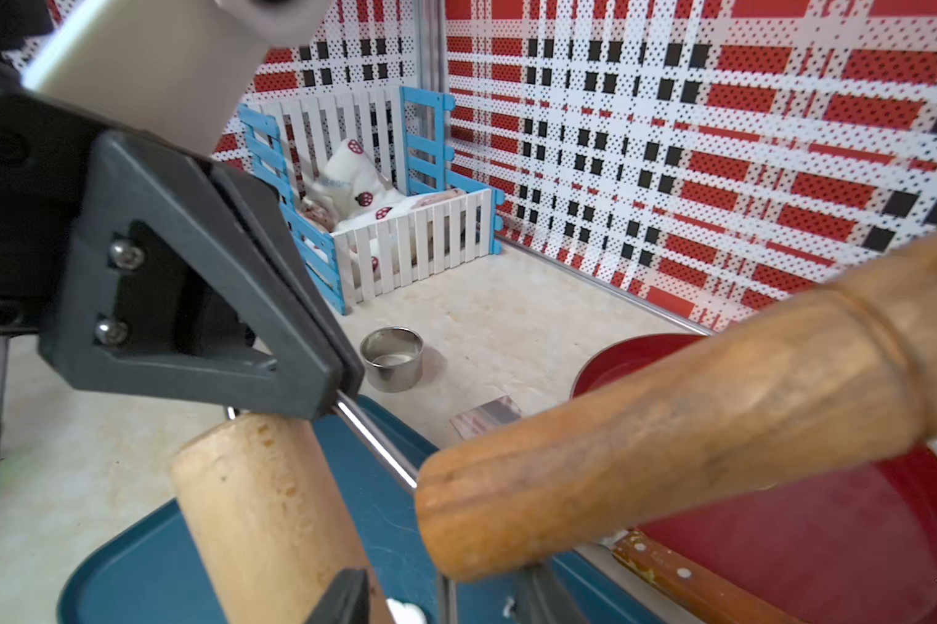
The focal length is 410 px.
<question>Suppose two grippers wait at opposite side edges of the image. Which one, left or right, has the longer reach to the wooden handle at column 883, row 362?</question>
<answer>left</answer>
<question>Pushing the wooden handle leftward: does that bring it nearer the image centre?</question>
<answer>yes</answer>
